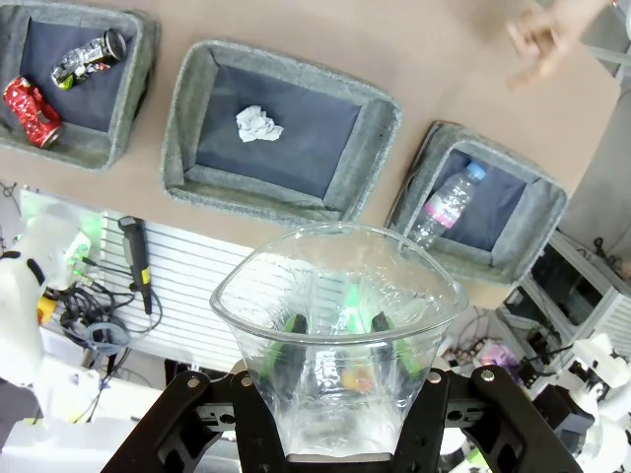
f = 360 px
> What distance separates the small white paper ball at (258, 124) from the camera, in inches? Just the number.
18.7
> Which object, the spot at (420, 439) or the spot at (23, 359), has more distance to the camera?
spot at (23, 359)
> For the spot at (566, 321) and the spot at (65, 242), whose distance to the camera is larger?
spot at (566, 321)
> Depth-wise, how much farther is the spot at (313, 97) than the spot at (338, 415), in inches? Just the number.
15.5
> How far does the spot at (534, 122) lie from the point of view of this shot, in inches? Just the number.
21.1
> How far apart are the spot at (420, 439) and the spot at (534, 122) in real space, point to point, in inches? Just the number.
25.2
